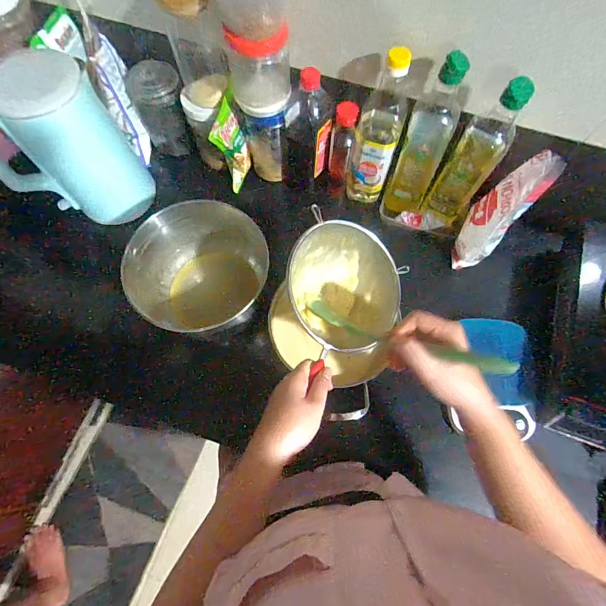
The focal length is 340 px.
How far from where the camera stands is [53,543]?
3.854 feet

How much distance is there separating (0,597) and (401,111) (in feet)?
5.534

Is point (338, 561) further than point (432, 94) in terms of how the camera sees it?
No

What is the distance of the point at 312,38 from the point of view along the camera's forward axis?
1.674ft

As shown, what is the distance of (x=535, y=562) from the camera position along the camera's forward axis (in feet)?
0.775

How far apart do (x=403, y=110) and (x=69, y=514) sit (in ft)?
5.298

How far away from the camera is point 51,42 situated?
0.608 m

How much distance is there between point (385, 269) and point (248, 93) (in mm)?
368

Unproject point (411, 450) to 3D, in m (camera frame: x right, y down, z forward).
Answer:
(0.148, 0.201, 0.462)

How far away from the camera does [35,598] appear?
3.616ft

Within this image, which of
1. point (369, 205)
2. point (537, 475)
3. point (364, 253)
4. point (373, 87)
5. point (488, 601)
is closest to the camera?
point (488, 601)

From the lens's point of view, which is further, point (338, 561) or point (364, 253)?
point (364, 253)

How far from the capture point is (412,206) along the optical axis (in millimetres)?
656

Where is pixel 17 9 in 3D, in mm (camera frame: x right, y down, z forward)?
(-502, -520, 592)

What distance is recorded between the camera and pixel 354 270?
20.20 inches

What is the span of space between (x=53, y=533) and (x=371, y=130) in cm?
159.0

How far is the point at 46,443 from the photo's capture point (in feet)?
3.915

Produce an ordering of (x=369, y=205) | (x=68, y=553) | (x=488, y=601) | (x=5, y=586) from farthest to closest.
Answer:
(x=68, y=553), (x=5, y=586), (x=369, y=205), (x=488, y=601)

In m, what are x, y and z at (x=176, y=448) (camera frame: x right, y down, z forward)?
(-0.464, 0.535, 1.259)

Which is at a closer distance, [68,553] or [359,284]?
[359,284]

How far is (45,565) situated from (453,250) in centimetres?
157.2

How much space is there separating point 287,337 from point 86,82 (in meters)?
0.491

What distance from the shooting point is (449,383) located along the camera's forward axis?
0.340 meters
